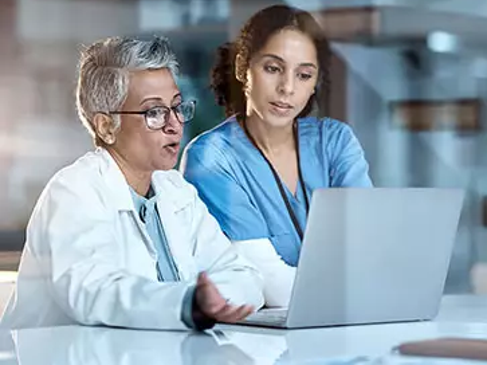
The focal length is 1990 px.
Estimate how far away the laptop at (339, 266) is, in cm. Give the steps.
Edge pixels: (243, 322), (463, 192)
Actual size ~ 42.7 cm
Size in the image = sqrt((463 - 243)**2 + (322 - 192)**2) = 256 px
Depth = focal length * actual size / size in the image = 1990 * 42.7 / 256 = 331.9 cm
